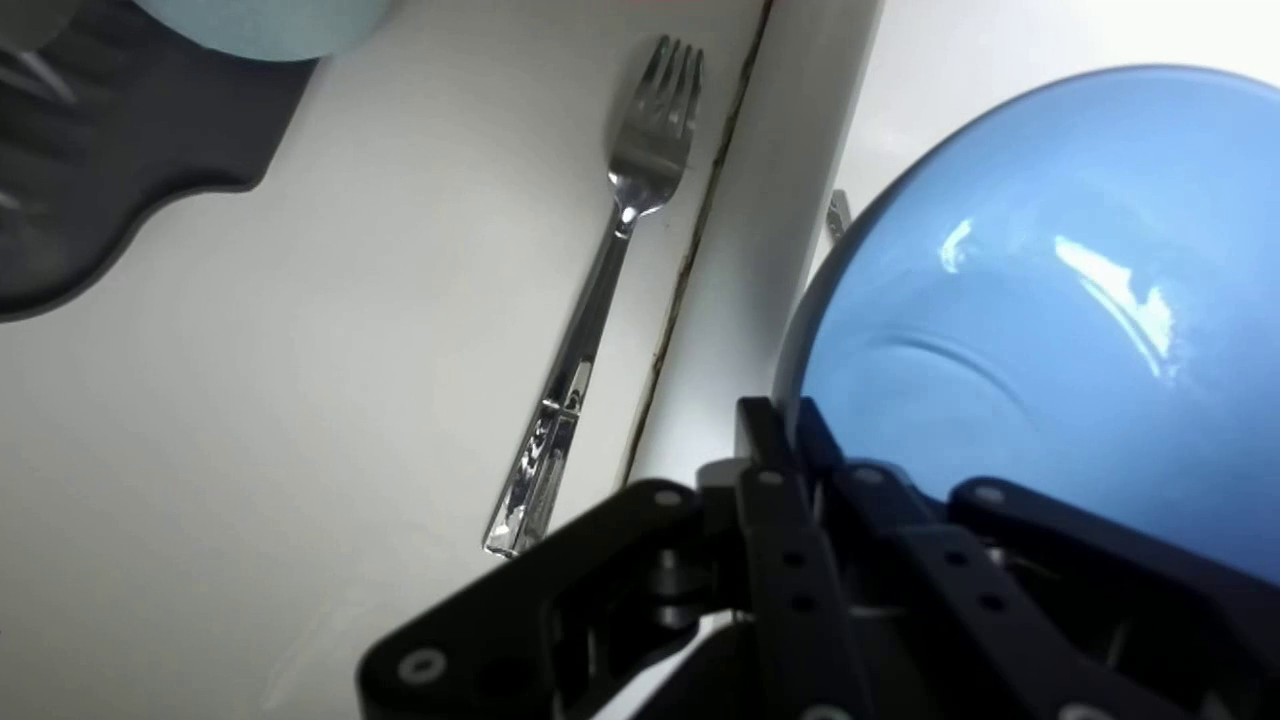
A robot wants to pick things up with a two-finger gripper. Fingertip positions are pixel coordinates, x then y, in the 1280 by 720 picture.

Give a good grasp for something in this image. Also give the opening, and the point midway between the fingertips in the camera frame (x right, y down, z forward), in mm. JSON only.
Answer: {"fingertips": [[588, 123], [711, 169]], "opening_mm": 48, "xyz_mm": [3, -80, 270]}

